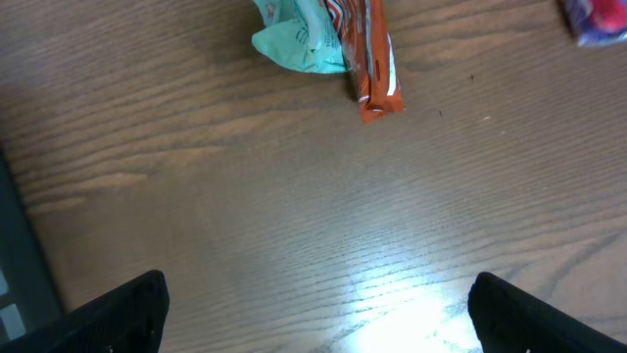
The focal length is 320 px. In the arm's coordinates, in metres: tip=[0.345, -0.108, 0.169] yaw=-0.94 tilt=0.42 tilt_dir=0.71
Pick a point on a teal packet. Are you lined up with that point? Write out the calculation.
Teal packet: at (297, 40)
Where the gripper would land: (321, 208)
Gap right in the image: about -0.019 m
Gap up in the image: about 0.125 m
Image right, in the arm's axes = (cos(yaw), sin(yaw)) = (cos(-0.94), sin(-0.94)) = (0.590, -0.808)
Image up, in the arm's axes = (-sin(yaw), cos(yaw)) = (0.808, 0.590)
Move = gap right * image right + gap up * image up = -0.019 * (0.590, -0.808) + 0.125 * (0.808, 0.590) = (0.090, 0.089) m
New position = tip + move = (0.345, -0.108) + (0.090, 0.089) = (0.435, -0.019) m
Distance to move = sqrt(0.090^2 + 0.089^2) = 0.127 m
Lined up (within 0.02 m)? 0.127 >= 0.02, so no
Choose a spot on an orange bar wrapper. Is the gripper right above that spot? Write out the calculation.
Orange bar wrapper: at (358, 16)
Where the gripper would land: (321, 208)
Gap right in the image: about 0.026 m
Gap up in the image: about 0.149 m
Image right, in the arm's axes = (cos(yaw), sin(yaw)) = (cos(-0.94), sin(-0.94)) = (0.590, -0.808)
Image up, in the arm's axes = (-sin(yaw), cos(yaw)) = (0.808, 0.590)
Move = gap right * image right + gap up * image up = 0.026 * (0.590, -0.808) + 0.149 * (0.808, 0.590) = (0.136, 0.067) m
New position = tip + move = (0.345, -0.108) + (0.136, 0.067) = (0.481, -0.041) m
Distance to move = sqrt(0.136^2 + 0.067^2) = 0.152 m
Lined up (within 0.02 m)? 0.152 >= 0.02, so no
